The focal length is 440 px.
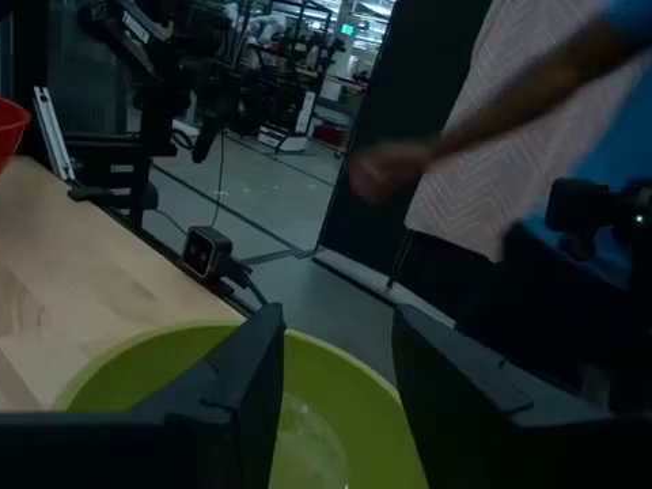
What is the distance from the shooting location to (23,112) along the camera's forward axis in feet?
1.590

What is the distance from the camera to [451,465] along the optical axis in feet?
0.249

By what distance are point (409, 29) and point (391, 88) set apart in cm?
20.7

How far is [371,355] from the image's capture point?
1517mm

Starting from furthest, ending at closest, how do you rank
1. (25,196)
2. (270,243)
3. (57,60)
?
(270,243) > (57,60) > (25,196)

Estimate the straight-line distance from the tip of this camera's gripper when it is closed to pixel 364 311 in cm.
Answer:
170.7

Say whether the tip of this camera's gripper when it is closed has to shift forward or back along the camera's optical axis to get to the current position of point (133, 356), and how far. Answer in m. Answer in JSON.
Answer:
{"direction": "forward", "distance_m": 0.134}

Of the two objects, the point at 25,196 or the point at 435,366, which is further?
the point at 25,196

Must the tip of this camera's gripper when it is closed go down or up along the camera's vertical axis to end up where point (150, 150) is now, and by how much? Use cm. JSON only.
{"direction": "up", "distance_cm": 18.9}

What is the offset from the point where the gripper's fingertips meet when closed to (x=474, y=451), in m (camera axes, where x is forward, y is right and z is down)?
(-0.042, 0.017, 0.012)

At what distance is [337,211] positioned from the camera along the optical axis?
1851 millimetres

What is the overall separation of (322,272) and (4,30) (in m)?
1.540

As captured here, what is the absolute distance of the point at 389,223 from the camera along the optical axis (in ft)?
5.699

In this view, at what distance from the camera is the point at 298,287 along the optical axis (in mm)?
1811

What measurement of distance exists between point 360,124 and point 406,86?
0.221 metres

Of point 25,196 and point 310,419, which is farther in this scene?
point 25,196

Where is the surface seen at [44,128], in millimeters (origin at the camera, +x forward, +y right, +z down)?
(660, -436, -180)

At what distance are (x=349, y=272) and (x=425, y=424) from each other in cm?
197.5

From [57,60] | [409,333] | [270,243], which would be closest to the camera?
[409,333]

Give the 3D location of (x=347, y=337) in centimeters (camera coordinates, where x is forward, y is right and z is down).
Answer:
(157.7, 7.4, 33.3)

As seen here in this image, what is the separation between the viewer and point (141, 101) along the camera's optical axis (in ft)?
2.313

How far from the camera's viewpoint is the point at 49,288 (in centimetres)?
38.3

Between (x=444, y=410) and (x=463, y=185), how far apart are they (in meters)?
1.025

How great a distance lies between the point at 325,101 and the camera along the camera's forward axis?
331.1cm

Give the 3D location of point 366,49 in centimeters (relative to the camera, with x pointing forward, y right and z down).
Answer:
(335.0, 30.1, -147.6)

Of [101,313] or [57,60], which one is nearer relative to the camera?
[101,313]

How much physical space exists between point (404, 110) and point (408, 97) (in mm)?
49
